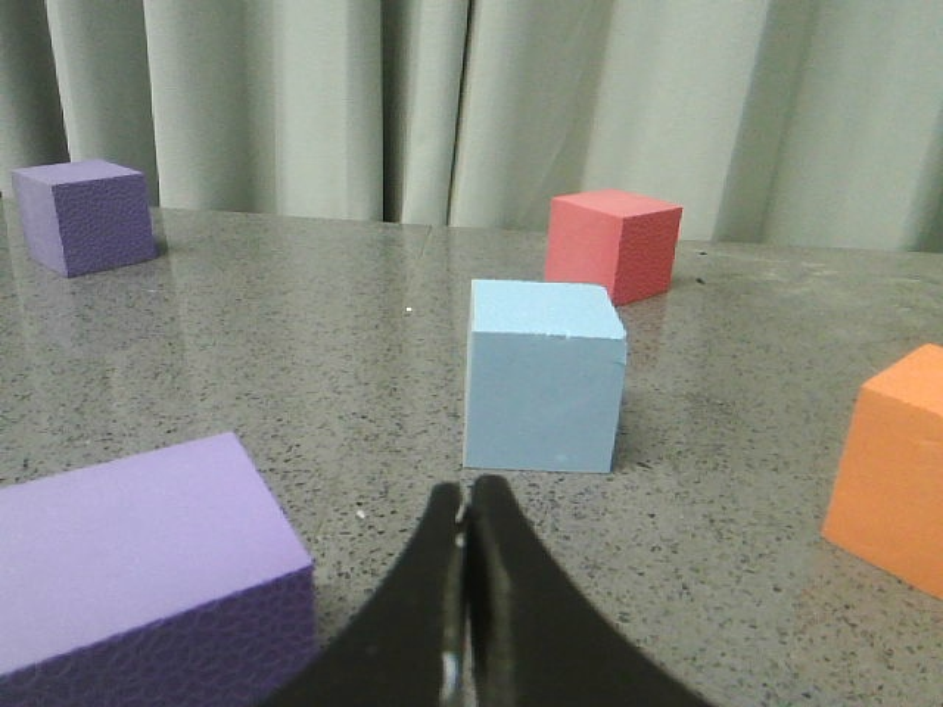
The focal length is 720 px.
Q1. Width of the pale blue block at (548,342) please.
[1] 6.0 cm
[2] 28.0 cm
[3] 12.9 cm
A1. 1

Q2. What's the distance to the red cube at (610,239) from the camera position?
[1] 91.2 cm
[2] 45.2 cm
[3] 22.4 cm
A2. 2

